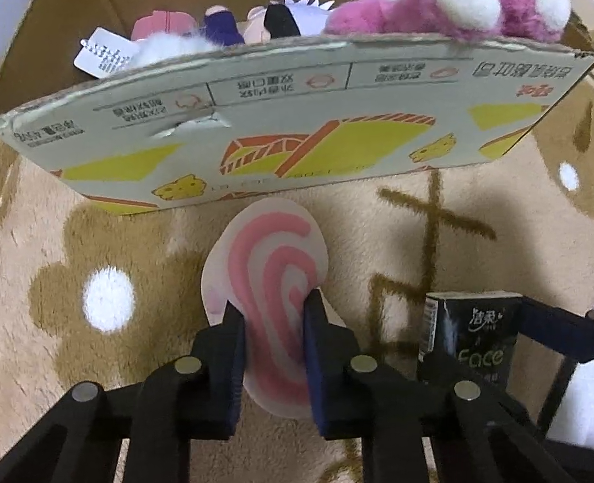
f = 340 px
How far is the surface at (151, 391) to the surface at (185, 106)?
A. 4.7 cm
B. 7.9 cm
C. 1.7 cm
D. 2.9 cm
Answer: B. 7.9 cm
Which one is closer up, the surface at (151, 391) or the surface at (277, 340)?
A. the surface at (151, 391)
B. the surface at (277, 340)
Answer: A. the surface at (151, 391)
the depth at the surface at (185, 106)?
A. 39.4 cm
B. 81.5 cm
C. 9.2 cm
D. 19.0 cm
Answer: C. 9.2 cm
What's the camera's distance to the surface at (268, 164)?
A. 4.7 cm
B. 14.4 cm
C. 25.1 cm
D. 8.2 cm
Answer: B. 14.4 cm
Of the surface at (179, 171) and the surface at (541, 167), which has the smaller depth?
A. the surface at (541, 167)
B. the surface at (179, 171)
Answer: B. the surface at (179, 171)
